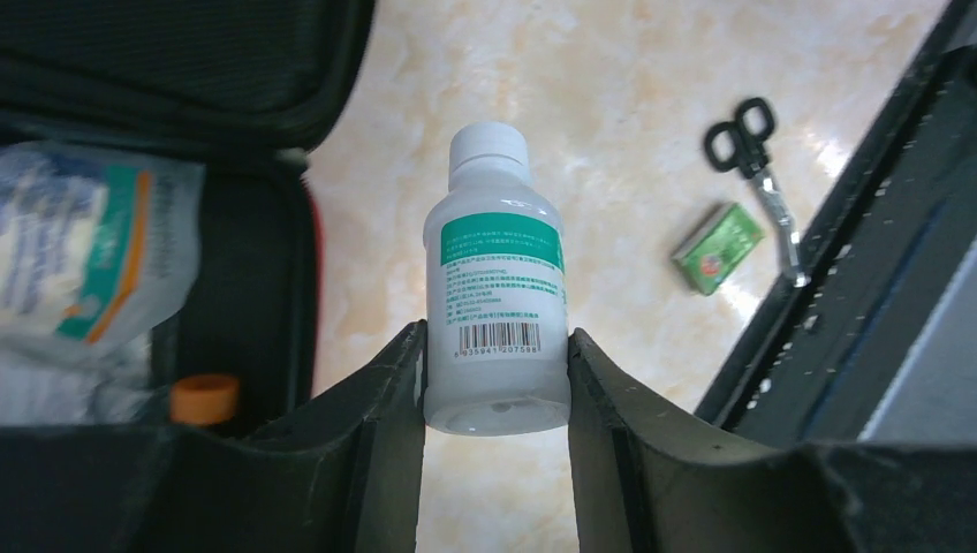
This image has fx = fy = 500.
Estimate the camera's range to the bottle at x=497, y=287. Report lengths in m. 0.132 metres.
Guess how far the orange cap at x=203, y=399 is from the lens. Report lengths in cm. 23.3 centimetres.
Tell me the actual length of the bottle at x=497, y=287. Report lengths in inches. 4.0 inches.
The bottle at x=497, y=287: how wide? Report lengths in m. 0.039 metres.
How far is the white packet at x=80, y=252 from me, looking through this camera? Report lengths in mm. 215 millimetres.
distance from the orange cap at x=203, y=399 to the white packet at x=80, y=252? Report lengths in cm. 8.3 centimetres.
